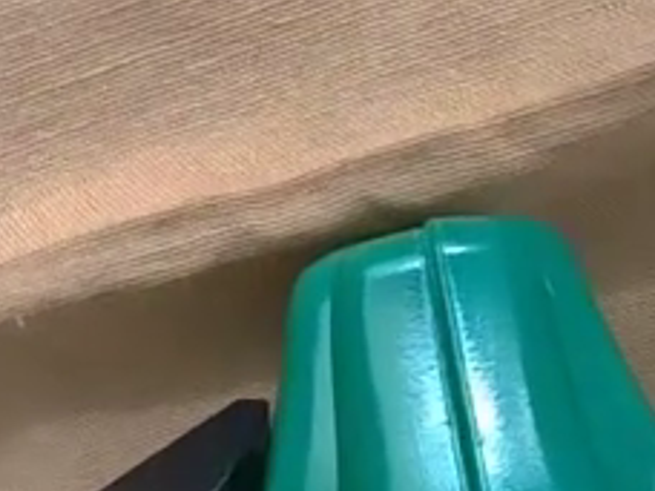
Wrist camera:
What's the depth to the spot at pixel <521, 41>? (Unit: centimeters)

10.6 centimeters.

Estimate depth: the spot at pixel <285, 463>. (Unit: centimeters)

9.0 centimeters.

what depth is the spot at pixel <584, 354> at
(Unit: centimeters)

9.0 centimeters.

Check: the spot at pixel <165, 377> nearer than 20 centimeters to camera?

Yes.

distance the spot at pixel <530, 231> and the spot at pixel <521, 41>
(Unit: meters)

0.024 meters.

